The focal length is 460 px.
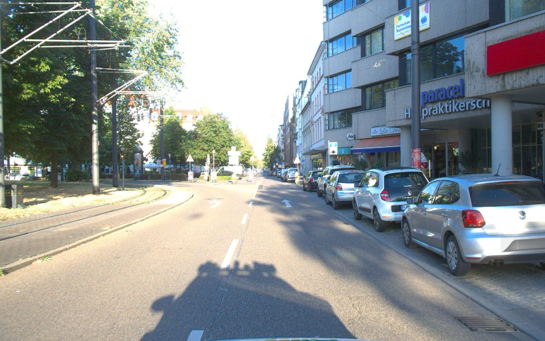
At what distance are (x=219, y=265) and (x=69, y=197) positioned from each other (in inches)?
739

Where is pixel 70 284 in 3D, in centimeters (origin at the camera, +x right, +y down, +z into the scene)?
(-289, 156, 641)

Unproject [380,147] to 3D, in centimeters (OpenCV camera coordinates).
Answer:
(726, -136, 3224)

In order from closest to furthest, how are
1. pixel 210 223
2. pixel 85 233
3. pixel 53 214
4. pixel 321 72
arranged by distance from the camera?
pixel 85 233
pixel 210 223
pixel 53 214
pixel 321 72

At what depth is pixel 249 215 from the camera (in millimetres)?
16213

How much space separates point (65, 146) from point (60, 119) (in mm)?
1521

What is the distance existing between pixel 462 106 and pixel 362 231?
11859 millimetres

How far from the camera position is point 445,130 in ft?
92.5

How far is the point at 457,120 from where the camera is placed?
2240 centimetres

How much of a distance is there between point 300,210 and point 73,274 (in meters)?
12.0

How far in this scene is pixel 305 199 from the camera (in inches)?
977

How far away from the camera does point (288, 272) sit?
717cm

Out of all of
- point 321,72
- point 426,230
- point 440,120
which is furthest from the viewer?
point 321,72

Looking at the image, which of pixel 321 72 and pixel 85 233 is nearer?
pixel 85 233

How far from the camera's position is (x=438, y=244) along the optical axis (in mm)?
7656

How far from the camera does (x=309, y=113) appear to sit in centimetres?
7356

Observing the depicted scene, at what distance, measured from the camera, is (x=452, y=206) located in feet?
23.6

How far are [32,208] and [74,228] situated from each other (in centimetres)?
728

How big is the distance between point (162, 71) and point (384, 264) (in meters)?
44.1

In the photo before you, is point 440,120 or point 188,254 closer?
point 188,254

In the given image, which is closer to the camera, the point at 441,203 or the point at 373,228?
the point at 441,203

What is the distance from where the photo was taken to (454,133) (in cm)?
2924

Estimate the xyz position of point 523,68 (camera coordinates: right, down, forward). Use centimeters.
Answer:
(724, -276, 1343)
